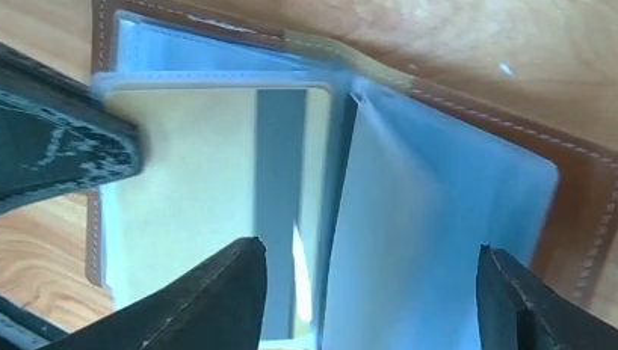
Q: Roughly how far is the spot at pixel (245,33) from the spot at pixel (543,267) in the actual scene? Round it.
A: 4 in
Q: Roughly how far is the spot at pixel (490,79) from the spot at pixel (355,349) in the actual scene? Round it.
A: 3 in
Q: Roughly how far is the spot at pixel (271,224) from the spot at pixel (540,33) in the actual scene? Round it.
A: 3 in
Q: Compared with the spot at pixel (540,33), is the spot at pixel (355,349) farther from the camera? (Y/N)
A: Y
